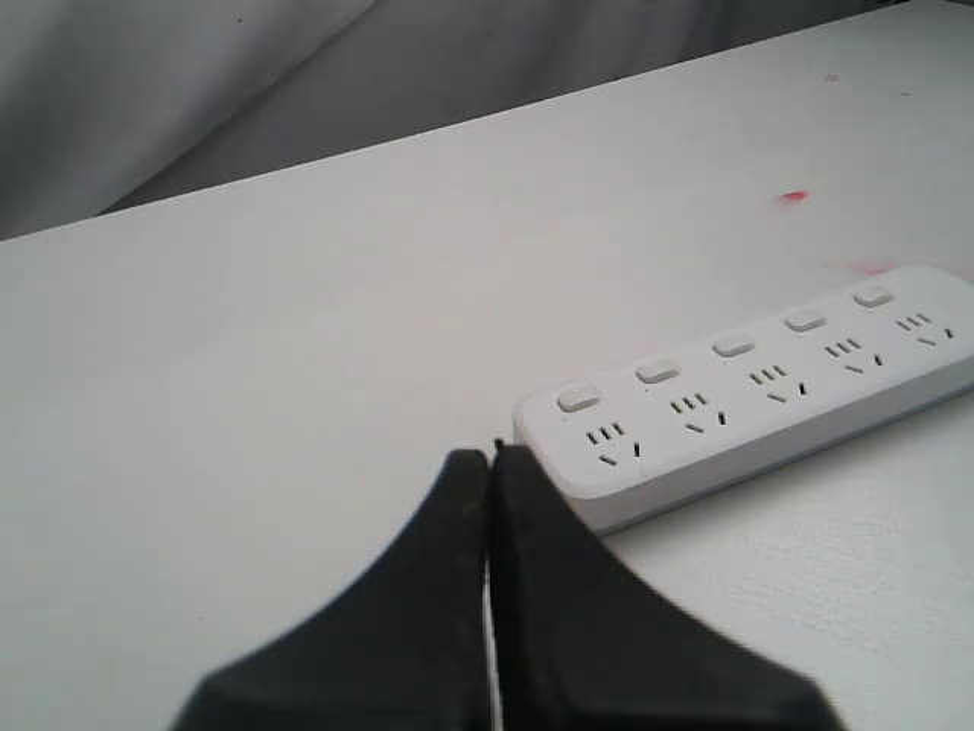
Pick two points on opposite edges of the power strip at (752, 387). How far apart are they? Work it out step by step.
True size ≈ 6.9 cm
Edges: (732, 329), (779, 463)
Size in the image = sqrt((779 - 732)^2 + (463 - 329)^2) = 142 px
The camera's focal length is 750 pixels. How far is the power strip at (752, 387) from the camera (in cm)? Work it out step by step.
Distance = focal length * true size / size in the image = 750 * 6.9 / 142 = 36.4 cm
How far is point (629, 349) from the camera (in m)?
0.409
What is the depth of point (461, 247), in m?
0.515
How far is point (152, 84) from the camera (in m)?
0.865
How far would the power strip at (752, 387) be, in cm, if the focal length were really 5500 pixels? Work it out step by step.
Distance = focal length * true size / size in the image = 5500 * 6.9 / 142 = 267.3 cm
